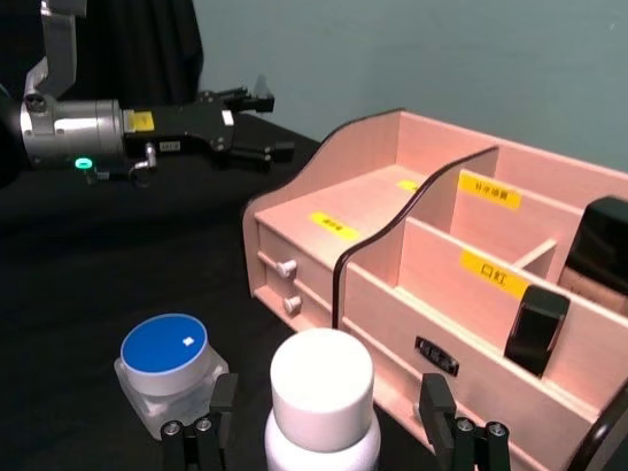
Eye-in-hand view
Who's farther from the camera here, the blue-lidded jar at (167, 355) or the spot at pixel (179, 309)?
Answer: spot at pixel (179, 309)
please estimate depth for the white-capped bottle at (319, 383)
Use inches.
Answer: 5.9
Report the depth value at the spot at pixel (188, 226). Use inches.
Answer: 20.6
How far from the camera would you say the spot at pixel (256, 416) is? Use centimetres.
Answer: 30.5
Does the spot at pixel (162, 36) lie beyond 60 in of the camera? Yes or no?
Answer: No
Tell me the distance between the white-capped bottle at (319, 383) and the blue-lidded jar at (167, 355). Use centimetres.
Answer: 16.1
